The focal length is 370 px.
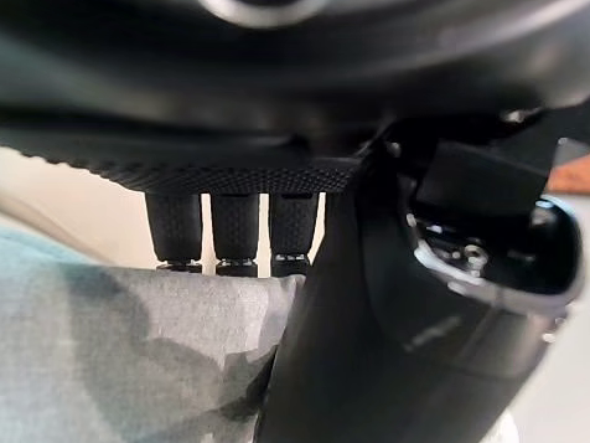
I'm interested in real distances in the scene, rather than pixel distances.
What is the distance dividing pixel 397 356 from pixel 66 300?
0.314 feet

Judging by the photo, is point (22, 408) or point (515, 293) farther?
point (22, 408)

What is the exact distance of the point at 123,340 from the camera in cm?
11.1

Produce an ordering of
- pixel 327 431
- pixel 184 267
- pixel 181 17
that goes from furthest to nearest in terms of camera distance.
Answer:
1. pixel 184 267
2. pixel 327 431
3. pixel 181 17

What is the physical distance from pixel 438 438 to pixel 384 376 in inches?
0.65

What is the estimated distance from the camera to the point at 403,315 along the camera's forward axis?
67mm

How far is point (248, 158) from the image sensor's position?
7.3cm

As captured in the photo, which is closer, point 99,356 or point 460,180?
point 460,180

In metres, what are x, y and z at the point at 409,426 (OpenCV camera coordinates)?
(0.022, 0.040, 0.074)

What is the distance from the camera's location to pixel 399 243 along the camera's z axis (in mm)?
66

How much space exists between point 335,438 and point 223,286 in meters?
0.057

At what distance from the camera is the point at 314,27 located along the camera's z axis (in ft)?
0.179

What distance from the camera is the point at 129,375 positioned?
0.109 meters

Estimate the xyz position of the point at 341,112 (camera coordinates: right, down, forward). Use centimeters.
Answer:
(0.8, -1.8, 6.2)

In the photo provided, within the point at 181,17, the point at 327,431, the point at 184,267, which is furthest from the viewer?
the point at 184,267

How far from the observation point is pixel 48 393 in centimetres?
10.0

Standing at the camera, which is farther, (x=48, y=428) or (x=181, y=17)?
(x=48, y=428)

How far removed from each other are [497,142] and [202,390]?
0.103 m

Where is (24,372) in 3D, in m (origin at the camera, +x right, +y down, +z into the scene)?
(-0.074, 0.042, 0.099)

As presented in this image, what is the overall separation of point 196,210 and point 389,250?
0.228ft

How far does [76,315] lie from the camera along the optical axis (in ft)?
0.355

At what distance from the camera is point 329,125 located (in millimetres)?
65

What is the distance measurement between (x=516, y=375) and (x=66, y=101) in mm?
91
